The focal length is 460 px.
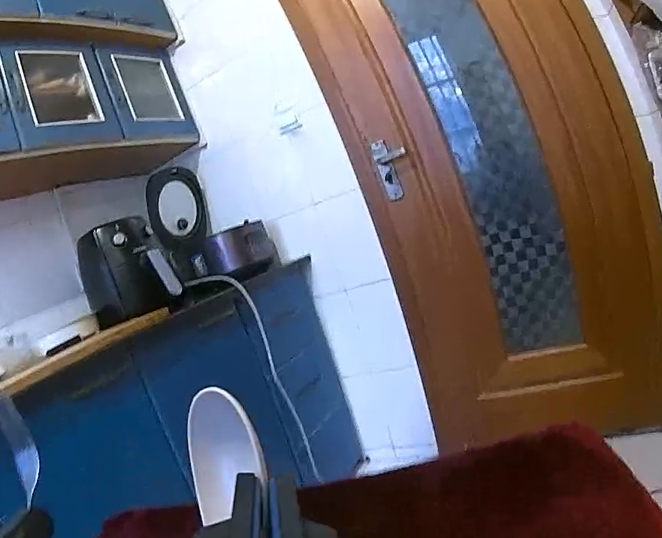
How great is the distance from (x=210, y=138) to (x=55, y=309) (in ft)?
2.660

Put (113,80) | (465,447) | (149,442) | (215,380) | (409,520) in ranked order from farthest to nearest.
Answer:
1. (465,447)
2. (113,80)
3. (215,380)
4. (149,442)
5. (409,520)

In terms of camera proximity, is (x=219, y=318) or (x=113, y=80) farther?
(x=113, y=80)

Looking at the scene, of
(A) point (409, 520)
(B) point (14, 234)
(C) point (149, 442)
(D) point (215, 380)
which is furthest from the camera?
(B) point (14, 234)

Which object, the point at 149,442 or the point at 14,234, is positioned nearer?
the point at 149,442

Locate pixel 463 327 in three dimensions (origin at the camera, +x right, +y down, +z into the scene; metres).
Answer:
(0.408, 0.166, 1.371)

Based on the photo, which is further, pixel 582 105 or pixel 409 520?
pixel 582 105

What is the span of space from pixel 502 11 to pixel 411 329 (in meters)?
1.029

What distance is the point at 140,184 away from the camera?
65.57 inches

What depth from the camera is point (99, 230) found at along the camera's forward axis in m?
1.127

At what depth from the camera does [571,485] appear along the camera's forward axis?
317 millimetres

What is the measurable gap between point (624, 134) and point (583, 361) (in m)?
0.674

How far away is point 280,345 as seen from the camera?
1338mm

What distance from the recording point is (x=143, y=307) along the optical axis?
115.2 cm

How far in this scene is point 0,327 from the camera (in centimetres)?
105.1

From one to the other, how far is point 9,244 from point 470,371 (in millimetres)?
1477

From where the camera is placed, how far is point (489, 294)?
1323 millimetres

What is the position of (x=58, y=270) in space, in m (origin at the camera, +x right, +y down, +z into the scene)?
(-0.845, -0.027, 1.276)

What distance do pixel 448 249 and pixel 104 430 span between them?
3.413 feet

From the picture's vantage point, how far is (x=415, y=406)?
4.973 ft

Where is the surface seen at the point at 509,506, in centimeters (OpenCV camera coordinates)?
(15.6, 18.5, 32.5)

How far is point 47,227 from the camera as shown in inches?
50.23

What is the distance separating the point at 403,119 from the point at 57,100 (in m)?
0.988
